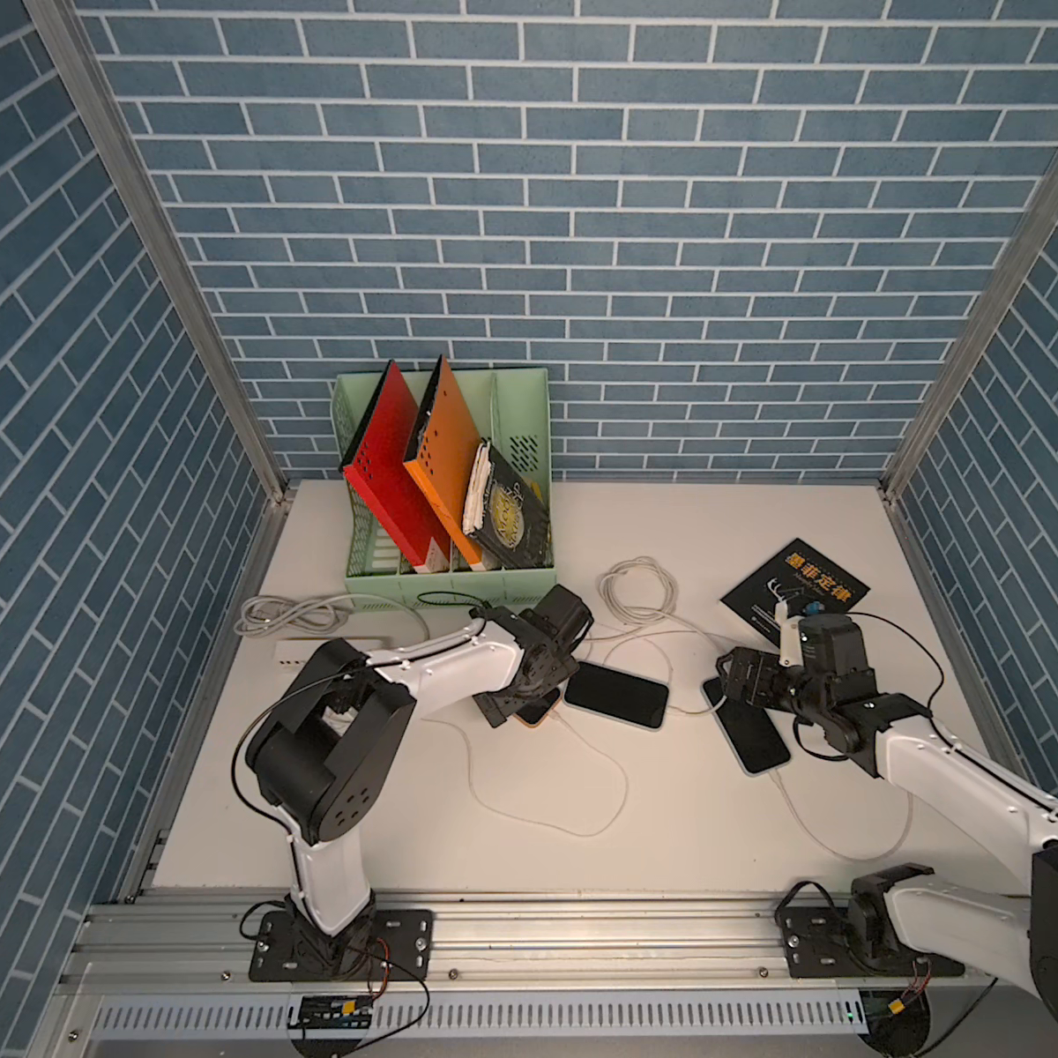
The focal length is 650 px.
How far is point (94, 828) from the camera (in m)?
0.792
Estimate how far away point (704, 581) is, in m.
1.086
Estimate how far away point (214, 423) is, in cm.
106.6
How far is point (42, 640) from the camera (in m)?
0.703
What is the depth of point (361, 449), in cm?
85.7
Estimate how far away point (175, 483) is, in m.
0.945
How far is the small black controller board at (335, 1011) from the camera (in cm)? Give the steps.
Opposite edges: (299, 1011), (371, 1011)
True size ≈ 8.2 cm
Size in the image = 371 − 299 = 72 px
Depth = focal length × true size ÷ size in the image = 650 × 8.2 ÷ 72 = 74.0 cm
